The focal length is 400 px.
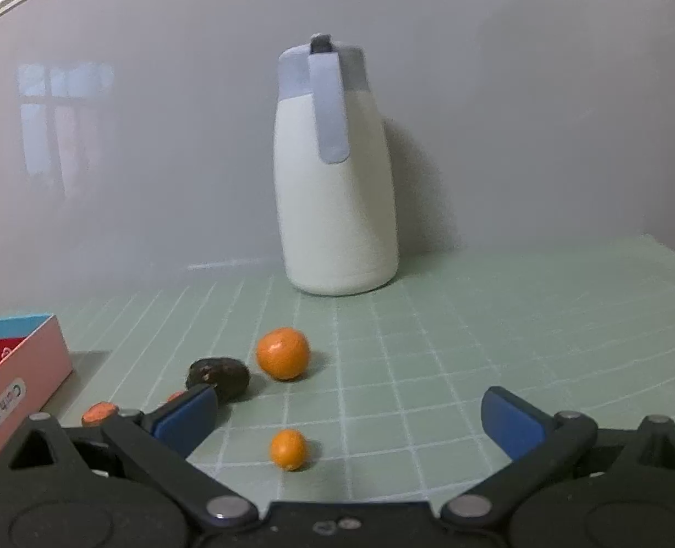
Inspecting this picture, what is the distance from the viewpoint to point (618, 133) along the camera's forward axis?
18.98 inches

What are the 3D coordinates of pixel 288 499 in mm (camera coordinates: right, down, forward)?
(-25, 111, 180)

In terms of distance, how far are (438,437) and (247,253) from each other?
1.280ft

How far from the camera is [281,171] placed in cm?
40.6

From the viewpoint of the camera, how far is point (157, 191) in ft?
1.68

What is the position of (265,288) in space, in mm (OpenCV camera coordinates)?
(-83, 17, 471)

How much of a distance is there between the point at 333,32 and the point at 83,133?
0.37 metres

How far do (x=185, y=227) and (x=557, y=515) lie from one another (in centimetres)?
54.5

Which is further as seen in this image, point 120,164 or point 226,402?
point 120,164

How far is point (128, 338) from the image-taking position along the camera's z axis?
376mm

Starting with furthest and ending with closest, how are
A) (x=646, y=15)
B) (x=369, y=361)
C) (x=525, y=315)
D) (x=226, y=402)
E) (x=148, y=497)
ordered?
(x=646, y=15) → (x=525, y=315) → (x=369, y=361) → (x=226, y=402) → (x=148, y=497)

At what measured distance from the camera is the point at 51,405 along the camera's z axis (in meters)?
0.27

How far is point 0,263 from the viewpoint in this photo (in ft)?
1.77

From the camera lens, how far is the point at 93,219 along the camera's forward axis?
0.52 m

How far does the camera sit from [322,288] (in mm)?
420

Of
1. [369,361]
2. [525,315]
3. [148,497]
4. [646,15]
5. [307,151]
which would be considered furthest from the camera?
[646,15]

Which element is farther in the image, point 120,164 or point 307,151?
point 120,164

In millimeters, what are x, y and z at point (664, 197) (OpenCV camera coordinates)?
(533, -135, 507)

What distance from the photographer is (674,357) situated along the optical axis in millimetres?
227

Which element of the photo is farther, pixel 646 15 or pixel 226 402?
pixel 646 15

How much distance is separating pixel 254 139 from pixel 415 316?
0.30 m

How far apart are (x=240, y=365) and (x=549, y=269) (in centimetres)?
35.5

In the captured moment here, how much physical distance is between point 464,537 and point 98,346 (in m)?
0.41
